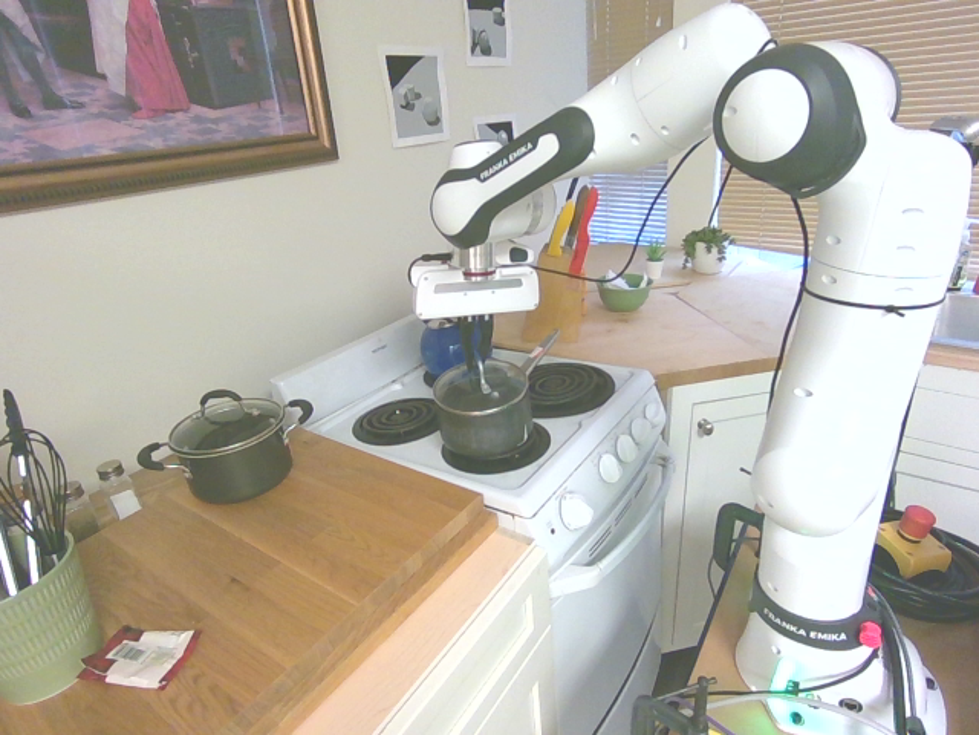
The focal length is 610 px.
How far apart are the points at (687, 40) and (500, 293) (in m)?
0.461
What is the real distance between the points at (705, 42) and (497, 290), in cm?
47.1
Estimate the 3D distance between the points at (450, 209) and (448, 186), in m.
0.029
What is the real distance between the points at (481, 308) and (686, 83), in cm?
46.2
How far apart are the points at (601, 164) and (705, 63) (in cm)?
14.2
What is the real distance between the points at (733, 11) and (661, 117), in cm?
10.3
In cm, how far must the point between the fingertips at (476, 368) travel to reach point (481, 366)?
1.4
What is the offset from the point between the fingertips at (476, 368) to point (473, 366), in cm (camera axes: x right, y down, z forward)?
-0.5, -0.2, -1.5
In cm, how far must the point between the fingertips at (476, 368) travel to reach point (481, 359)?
2.3
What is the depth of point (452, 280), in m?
0.926
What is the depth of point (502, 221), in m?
0.778
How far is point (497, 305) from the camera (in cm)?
95.9
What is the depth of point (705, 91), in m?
0.571
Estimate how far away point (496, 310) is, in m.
0.961
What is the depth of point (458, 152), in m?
0.862
